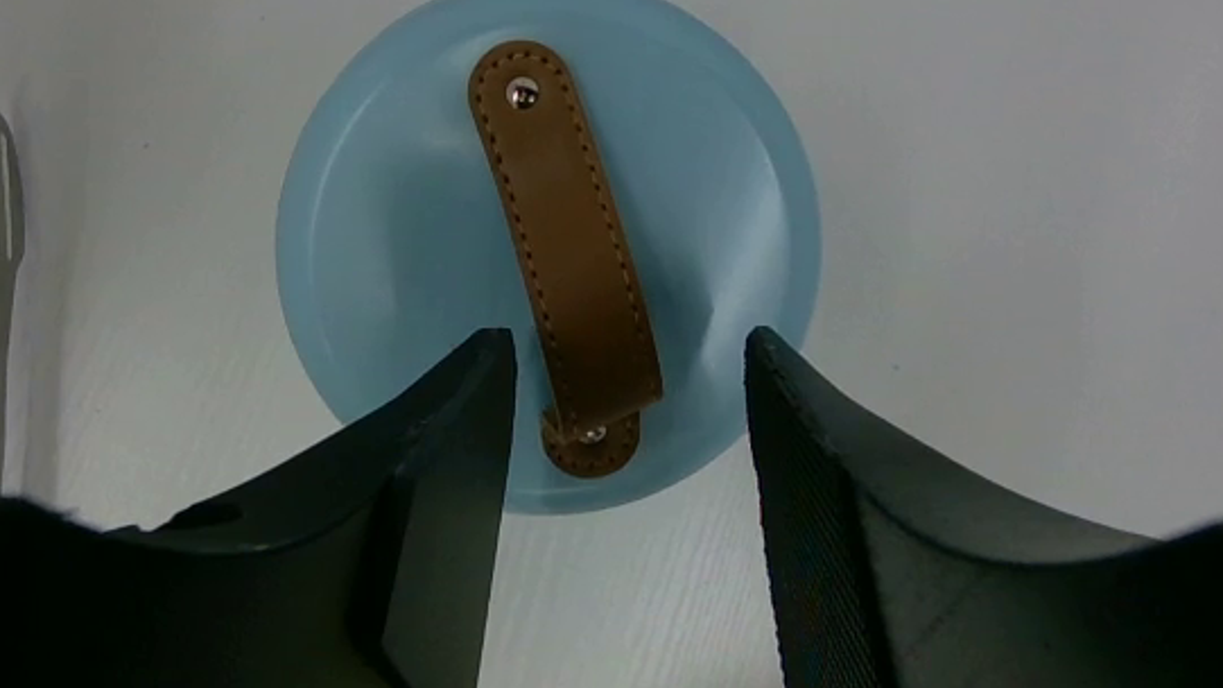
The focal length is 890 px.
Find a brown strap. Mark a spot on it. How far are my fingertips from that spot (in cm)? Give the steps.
Where the fingertips would meet: pixel (623, 351), depth ~ 14.9 cm
Brown strap: pixel (568, 234), depth ~ 15.1 cm
Ahead = object depth - fingertip depth = 15.1 - 14.9 = 0.2 cm
Right of the fingertips ~ -0.9 cm
Down from the fingertips ~ -2.0 cm
Straight-line distance = sqrt(ahead**2 + right**2 + down**2) = sqrt(0.2**2 + (-0.9)**2 + (-2.0)**2) = 2.2 cm
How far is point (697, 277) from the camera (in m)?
0.17
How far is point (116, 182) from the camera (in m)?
0.31
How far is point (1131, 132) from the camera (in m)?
0.38
